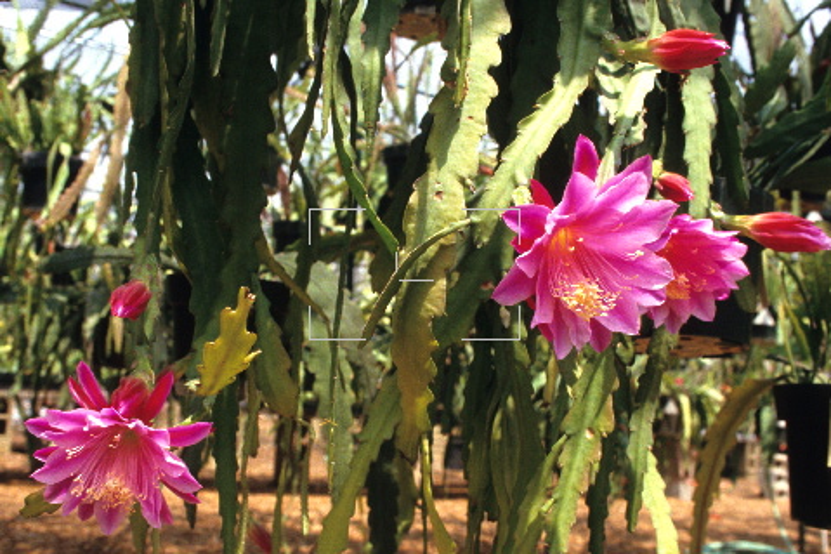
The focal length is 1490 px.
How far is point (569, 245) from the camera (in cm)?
102.4
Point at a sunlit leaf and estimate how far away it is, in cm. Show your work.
Location: (228, 348)
Edges: (209, 395), (247, 289)
Size in the image = √((247 - 209)² + (395 - 289)²) = 113 px
Actual size ≈ 7.8 cm
Depth = focal length · actual size / size in the image = 1490 · 7.8 / 113 = 102.8 cm
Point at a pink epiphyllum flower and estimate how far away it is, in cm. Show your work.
Location: (588, 254)
Edges: (554, 349), (635, 160)
Size in the image = √((635 - 554)² + (349 - 160)²) = 206 px
Actual size ≈ 14.0 cm
Depth = focal length · actual size / size in the image = 1490 · 14.0 / 206 = 101.3 cm
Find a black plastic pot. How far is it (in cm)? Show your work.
Location: (708, 332)
Edges: (635, 344), (752, 325)
Size in the image = √((752 - 635)² + (344 - 325)²) = 119 px
Actual size ≈ 12.6 cm
Depth = focal length · actual size / size in the image = 1490 · 12.6 / 119 = 157.8 cm
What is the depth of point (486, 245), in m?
1.113
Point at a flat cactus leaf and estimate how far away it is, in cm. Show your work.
Location: (646, 421)
Edges: (630, 532), (661, 327)
Size in the image = √((661 - 630)² + (532 - 327)²) = 207 px
Actual size ≈ 17.6 cm
Depth = focal length · actual size / size in the image = 1490 · 17.6 / 207 = 126.7 cm
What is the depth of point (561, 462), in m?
1.172
